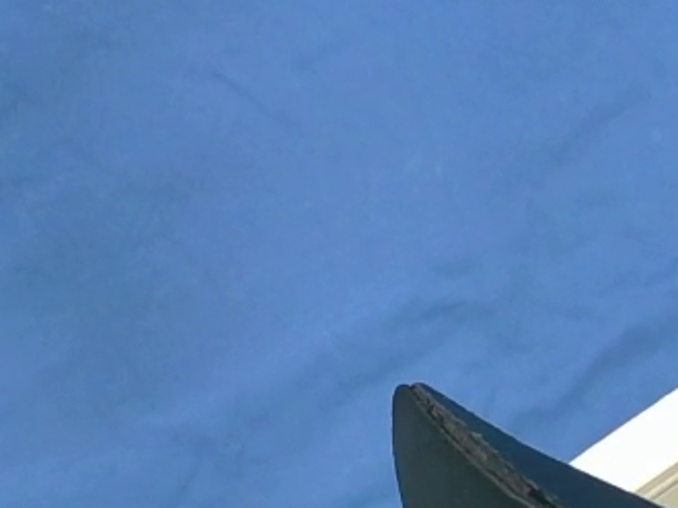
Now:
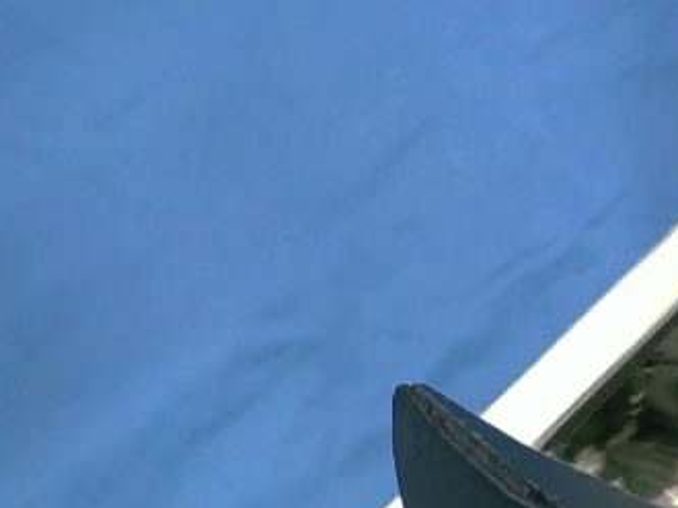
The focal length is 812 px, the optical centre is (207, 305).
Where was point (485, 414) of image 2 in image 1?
[652, 408]
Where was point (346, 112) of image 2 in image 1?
[546, 75]
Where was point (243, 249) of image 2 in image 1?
[424, 204]
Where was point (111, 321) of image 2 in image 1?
[288, 258]
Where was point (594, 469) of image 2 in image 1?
out of view
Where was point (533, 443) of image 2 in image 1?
out of view
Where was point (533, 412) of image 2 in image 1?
out of view
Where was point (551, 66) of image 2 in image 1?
out of view
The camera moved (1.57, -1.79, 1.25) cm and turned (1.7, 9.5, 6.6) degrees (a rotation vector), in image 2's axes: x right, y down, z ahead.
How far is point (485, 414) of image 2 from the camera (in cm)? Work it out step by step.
Match in image 1: (652, 408)
Lens distortion: small
Without the rotation = (652, 408) rotated by (-1.7, -9.5, -6.6) degrees = (501, 383)
Parallax in y = 383 − 414 = -31 px
Pixels from centre = 383 − 305 = 78 px
Depth = (focal length × move down − pixels from centre × move ahead) ÷ parallax = (812 × (-1.79) − 78 × 1.25) ÷ (-31) = (-1453.48 − 97.5) ÷ (-31) = -1550.98 ÷ (-31) = 50.0 cm
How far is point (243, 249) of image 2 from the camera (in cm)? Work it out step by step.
Match in image 1: (424, 204)
Lens distortion: small
Without the rotation = (424, 204) rotated by (-1.7, -9.5, -6.6) degrees = (273, 215)
Parallax in y = 215 − 249 = -34 px
Pixels from centre = 215 − 305 = -90 px
Depth = (focal length × move down − pixels from centre × move ahead) ÷ parallax = (812 × (-1.79) − (-90) × 1.25) ÷ (-34) = (-1453.48 − (-112.5)) ÷ (-34) = -1340.98 ÷ (-34) = 39.4 cm
